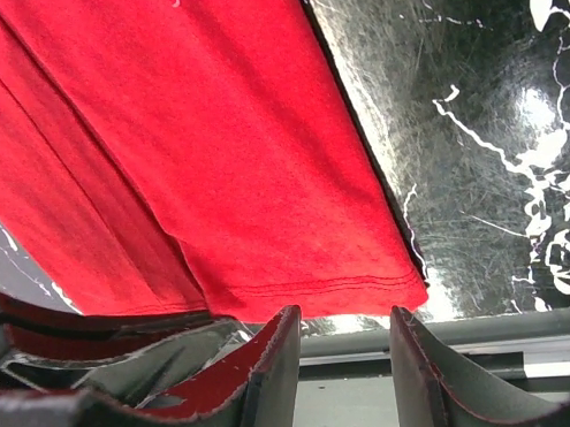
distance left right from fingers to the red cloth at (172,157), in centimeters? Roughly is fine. 8 left
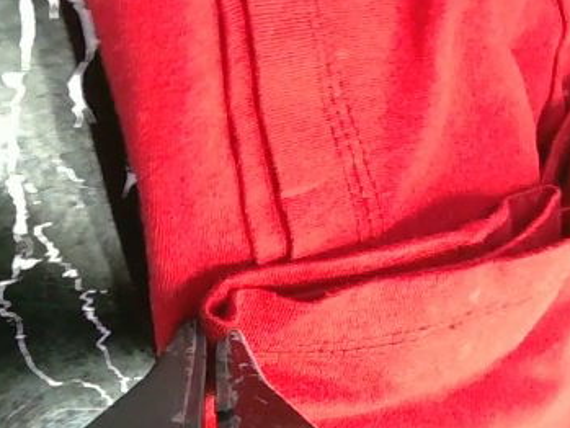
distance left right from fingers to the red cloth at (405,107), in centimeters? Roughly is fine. 5 right
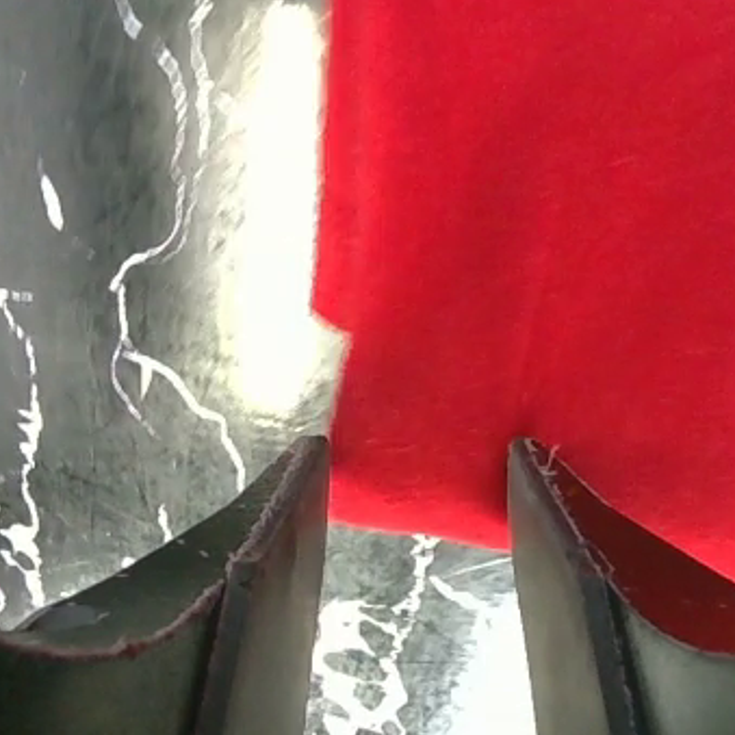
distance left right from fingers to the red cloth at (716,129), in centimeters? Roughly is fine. 5 right
